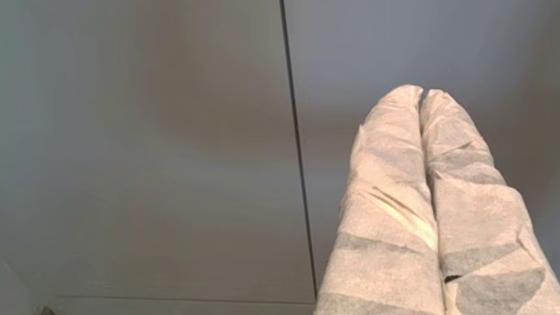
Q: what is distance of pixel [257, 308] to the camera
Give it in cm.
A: 108.6 cm
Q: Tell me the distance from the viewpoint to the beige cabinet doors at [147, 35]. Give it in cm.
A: 66.0 cm
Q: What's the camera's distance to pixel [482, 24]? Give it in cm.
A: 59.8 cm
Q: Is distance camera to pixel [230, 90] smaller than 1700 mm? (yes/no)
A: Yes
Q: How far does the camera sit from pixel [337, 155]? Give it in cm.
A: 76.7 cm
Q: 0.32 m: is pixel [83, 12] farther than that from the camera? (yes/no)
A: Yes
